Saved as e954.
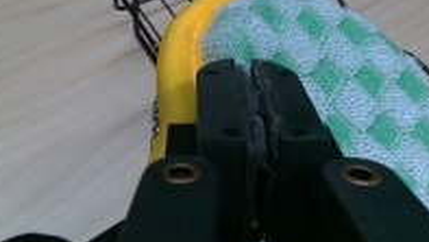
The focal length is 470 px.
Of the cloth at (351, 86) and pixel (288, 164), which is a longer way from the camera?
Between the cloth at (351, 86) and pixel (288, 164), the one lying at greater depth is the cloth at (351, 86).
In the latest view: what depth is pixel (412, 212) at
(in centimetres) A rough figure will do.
The range from the camera to pixel (412, 212) is 7 centimeters.
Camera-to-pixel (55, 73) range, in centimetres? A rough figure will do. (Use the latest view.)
Seen from the camera, pixel (55, 73) lies at a depth of 33 centimeters.
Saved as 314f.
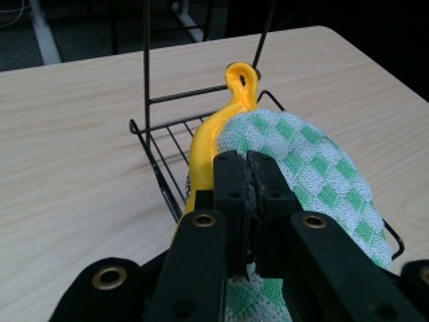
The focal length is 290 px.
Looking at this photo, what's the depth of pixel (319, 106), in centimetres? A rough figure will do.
The image puts pixel (319, 106) at a depth of 39 centimeters.
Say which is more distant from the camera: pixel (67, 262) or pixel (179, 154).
Comparing how far pixel (67, 262) and pixel (179, 154) are from the camera, the farther is pixel (179, 154).
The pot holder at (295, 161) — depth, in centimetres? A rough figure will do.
The estimated depth of the pot holder at (295, 161) from the camera is 14 centimeters.
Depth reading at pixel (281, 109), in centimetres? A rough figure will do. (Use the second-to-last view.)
The depth of pixel (281, 109) is 9 centimeters.
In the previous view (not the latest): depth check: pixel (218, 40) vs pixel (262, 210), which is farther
Seen from the camera, of pixel (218, 40) and pixel (262, 210) the further one is pixel (218, 40).
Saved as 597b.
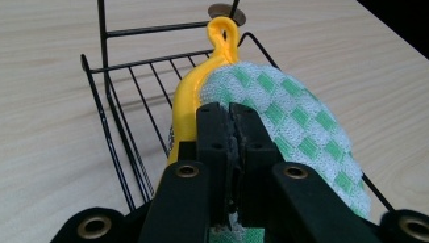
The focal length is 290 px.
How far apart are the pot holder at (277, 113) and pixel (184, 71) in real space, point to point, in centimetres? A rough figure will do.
The pot holder at (277, 113) and pixel (184, 71) are 16 centimeters apart.
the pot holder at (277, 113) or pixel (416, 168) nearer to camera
When the pot holder at (277, 113) and pixel (416, 168) are compared by distance to the camera, the closer is the pot holder at (277, 113).
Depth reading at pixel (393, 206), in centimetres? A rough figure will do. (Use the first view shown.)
Pixel (393, 206) is at a depth of 7 centimeters.
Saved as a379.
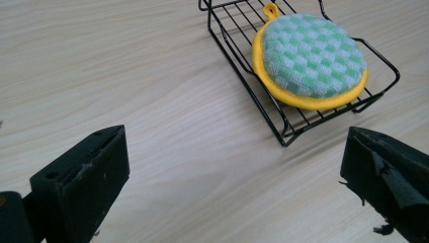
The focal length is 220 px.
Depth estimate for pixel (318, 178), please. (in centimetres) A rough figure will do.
The distance from the camera to pixel (318, 178) comes out to 22 centimeters.
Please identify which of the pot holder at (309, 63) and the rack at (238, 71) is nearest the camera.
Between the pot holder at (309, 63) and the rack at (238, 71), the one more in the foreground is the pot holder.
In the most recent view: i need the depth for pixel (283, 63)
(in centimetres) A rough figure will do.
The z-distance from the camera to pixel (283, 63) is 21 centimeters.
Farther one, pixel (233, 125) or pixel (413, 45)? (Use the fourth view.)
Between pixel (233, 125) and pixel (413, 45), the more distant from the lens is pixel (413, 45).
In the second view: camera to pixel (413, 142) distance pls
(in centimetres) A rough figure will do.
Seen from the camera, pixel (413, 142) lies at a depth of 37 centimeters.
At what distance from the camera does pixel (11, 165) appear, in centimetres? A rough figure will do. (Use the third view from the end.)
From where the picture was taken, pixel (11, 165) is about 26 centimeters away.
